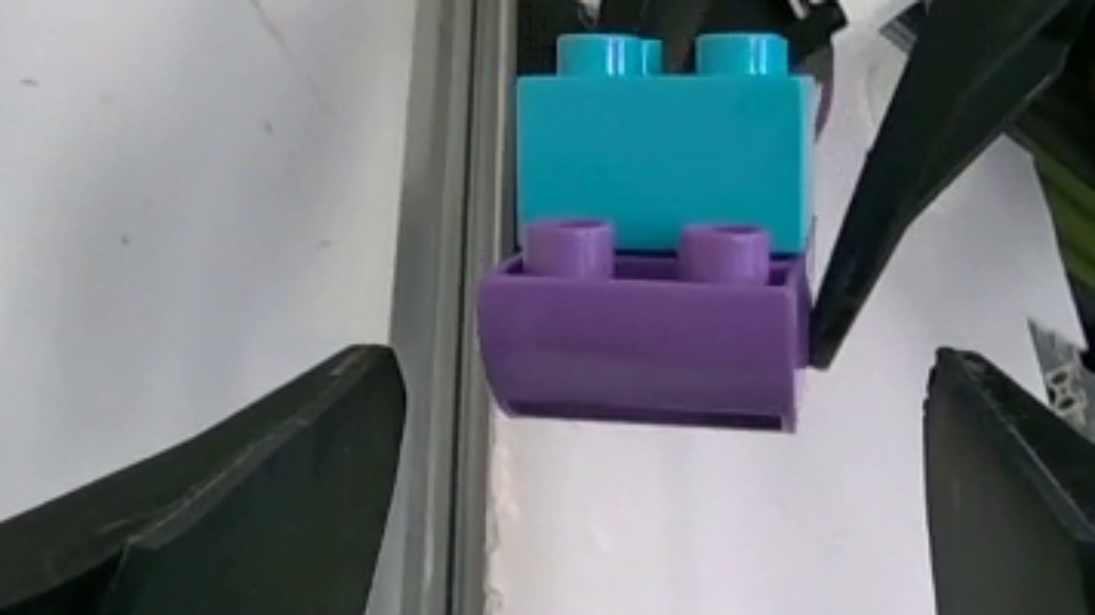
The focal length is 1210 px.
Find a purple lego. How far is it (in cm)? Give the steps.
Location: (598, 330)
Endpoints: (480, 311), (802, 331)
Size in the image = sqrt((802 - 480)**2 + (331 - 311)**2) = 323 px
Physical size ~ 3.2 cm
Depth = focal length * physical size / size in the image = 1210 * 3.2 / 323 = 12.0 cm
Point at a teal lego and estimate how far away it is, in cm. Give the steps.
Location: (638, 146)
Endpoints: (518, 144), (810, 144)
Size in the image = 810 - 518 = 292 px
Physical size ~ 3.2 cm
Depth = focal length * physical size / size in the image = 1210 * 3.2 / 292 = 13.3 cm
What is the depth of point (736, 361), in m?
0.121
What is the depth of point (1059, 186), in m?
3.751
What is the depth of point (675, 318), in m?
0.120
